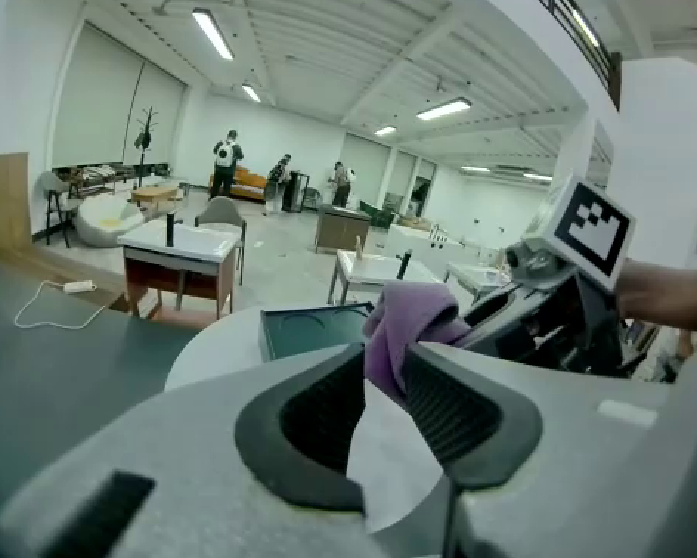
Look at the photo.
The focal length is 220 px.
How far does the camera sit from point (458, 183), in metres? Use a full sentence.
The z-distance from the camera to point (458, 183) is 4.128 metres.
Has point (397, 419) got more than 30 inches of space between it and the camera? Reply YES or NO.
NO
